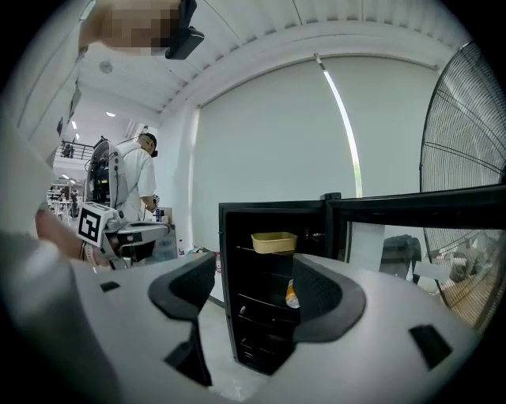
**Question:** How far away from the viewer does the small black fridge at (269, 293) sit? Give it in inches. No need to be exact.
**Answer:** Roughly 22in from the viewpoint.

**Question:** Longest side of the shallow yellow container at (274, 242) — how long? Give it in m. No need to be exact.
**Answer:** It's 0.15m long.

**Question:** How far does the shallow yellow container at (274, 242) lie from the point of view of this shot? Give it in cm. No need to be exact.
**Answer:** It's 38cm away.

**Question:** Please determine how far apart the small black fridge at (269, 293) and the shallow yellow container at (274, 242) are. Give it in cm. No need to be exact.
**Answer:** Somewhere around 42cm.

